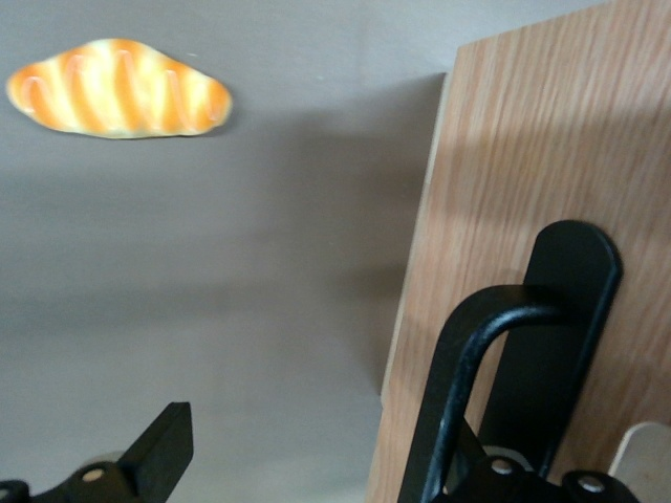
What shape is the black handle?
It is a curved bar joined to a long plate with a rounded end.
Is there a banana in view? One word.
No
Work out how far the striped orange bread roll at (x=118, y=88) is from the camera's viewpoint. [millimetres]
261 millimetres
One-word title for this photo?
Gripper
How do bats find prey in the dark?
Many bats use echolocation, making calls and listening for the echoes.
